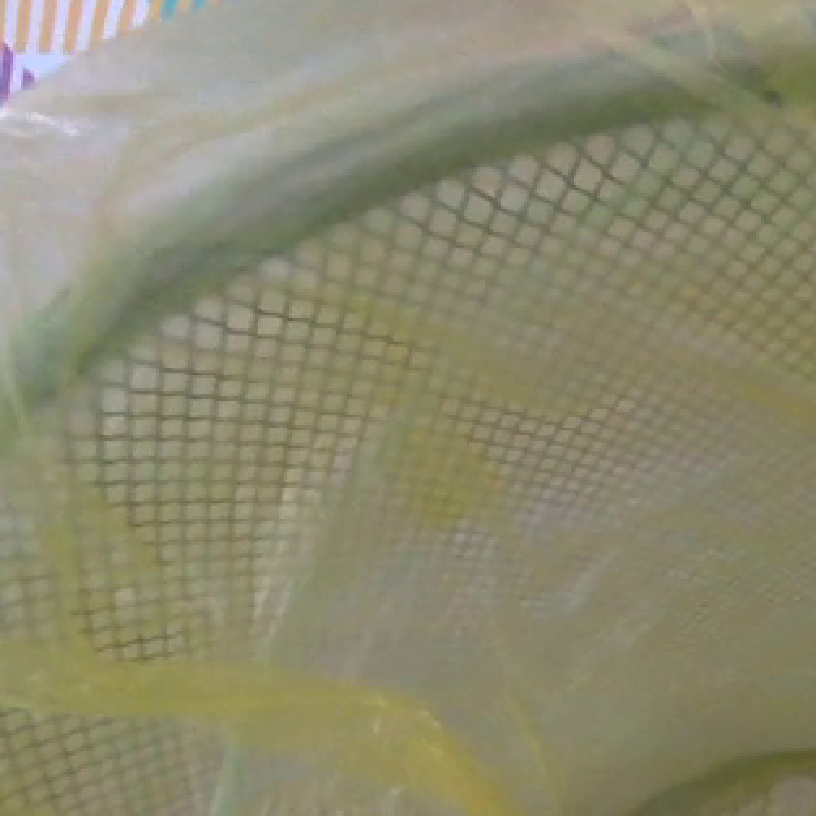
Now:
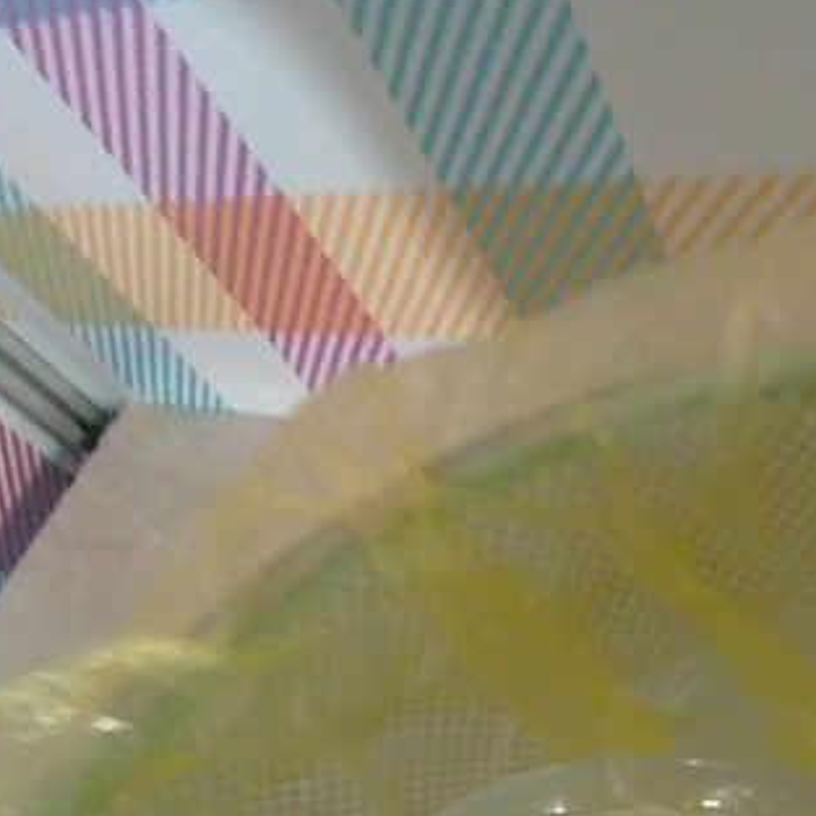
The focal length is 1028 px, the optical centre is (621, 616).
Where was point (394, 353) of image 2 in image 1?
[31, 76]
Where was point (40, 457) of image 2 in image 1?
out of view
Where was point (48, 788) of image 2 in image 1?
out of view
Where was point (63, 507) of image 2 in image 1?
out of view
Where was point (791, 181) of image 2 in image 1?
out of view
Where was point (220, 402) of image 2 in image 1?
out of view
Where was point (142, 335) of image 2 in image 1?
out of view
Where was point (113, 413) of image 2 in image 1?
out of view
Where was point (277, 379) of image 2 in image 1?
out of view
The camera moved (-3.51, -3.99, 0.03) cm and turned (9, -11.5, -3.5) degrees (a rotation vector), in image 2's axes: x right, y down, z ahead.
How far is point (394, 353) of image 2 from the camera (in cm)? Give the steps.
Same point in image 1: (31, 76)
Lens distortion: too large to triangulate
Depth ~ 52.6 cm
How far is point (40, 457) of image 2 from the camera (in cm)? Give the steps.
Same point in image 1: out of view, so can't triangulate
Depth ~ 73.7 cm
